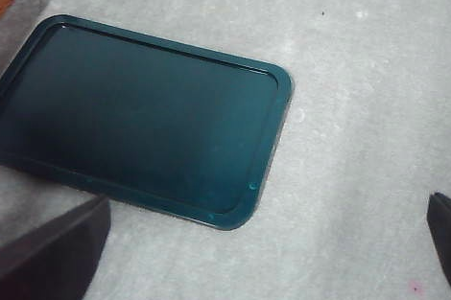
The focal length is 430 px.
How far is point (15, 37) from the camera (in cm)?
45.0
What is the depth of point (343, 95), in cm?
41.3
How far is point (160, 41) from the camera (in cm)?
43.9
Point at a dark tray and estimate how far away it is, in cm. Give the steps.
Location: (137, 116)
Edges: (1, 77), (273, 154)
Span in the image = sqrt((273 - 1)^2 + (154 - 77)^2) = 283 px
Actual span ≈ 27.3 cm
Depth = focal length * actual span / span in the image = 430 * 27.3 / 283 = 41.5 cm
